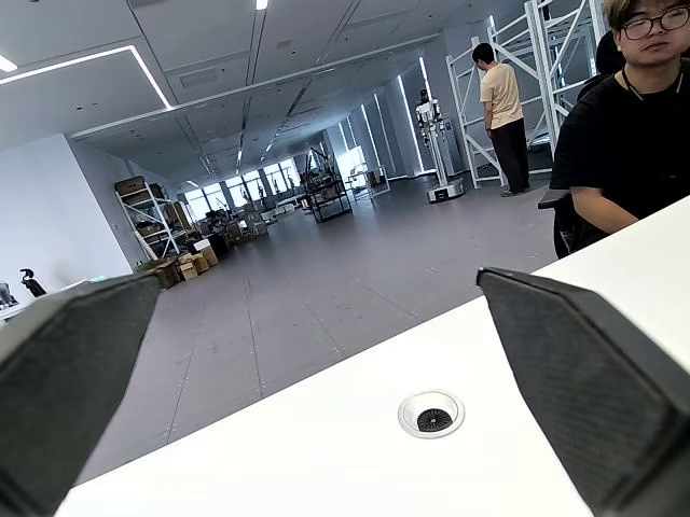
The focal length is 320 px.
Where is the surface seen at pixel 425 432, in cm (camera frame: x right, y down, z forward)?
(7.3, 14.2, 29.0)

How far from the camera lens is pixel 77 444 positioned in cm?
6.2

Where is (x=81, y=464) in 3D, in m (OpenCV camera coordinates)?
(-0.051, 0.037, 0.063)

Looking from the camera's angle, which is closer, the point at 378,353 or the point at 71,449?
the point at 71,449

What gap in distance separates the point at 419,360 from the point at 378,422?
9.7cm

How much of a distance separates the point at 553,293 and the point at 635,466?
0.030 metres

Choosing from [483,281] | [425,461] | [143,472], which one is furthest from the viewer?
[143,472]

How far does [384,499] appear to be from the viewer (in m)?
0.250

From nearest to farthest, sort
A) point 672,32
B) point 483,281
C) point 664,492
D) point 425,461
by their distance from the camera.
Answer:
point 664,492 < point 483,281 < point 425,461 < point 672,32

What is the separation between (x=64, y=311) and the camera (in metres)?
0.059

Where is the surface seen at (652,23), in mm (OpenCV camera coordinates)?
(703, -567, 714)

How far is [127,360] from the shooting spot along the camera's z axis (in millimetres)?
79

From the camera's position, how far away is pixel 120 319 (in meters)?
0.076

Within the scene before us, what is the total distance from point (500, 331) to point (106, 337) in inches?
3.69

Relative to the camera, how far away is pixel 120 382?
7.6 centimetres

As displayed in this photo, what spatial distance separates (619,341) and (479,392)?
0.965 ft

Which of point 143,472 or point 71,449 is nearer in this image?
point 71,449

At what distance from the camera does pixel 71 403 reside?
6.1cm

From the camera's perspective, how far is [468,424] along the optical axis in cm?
28.4

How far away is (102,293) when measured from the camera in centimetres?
7.0

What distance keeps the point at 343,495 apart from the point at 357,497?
0.47 inches

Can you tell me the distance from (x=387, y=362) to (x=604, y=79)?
1040mm

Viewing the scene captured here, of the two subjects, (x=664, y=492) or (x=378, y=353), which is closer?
(x=664, y=492)
